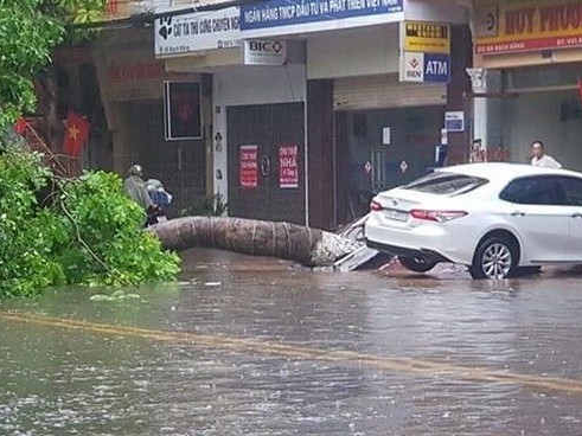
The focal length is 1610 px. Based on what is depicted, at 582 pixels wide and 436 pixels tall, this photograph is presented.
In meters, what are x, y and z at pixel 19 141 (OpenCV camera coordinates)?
(-3.37, -0.95, 20.09)

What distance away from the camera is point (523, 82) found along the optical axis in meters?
28.3

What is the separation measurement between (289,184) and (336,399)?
23482 mm

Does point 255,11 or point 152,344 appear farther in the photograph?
point 255,11

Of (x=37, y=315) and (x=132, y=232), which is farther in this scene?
(x=132, y=232)

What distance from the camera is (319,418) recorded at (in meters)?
9.54

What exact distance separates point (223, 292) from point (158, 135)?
1868cm

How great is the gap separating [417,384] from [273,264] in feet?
50.8

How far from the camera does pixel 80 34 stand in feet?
109

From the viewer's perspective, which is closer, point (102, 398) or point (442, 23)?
point (102, 398)

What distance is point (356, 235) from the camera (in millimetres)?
25706

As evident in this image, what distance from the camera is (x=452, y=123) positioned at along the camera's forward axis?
29177 mm

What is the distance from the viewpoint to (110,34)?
37663mm

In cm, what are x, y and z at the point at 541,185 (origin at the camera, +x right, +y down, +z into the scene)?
(341, -44, 2192)

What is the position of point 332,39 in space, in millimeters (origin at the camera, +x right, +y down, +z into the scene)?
(820, -3528, 31882)

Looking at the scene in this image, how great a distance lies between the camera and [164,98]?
120 feet

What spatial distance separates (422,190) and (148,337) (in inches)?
335

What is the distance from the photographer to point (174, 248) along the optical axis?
81.8 feet

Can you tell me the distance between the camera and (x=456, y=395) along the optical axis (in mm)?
10375

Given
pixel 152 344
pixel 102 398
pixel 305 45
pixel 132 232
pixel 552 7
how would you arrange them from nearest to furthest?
pixel 102 398
pixel 152 344
pixel 132 232
pixel 552 7
pixel 305 45

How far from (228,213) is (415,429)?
2647 centimetres

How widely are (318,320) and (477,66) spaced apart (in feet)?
45.5

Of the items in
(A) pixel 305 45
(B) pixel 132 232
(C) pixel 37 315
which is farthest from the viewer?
(A) pixel 305 45
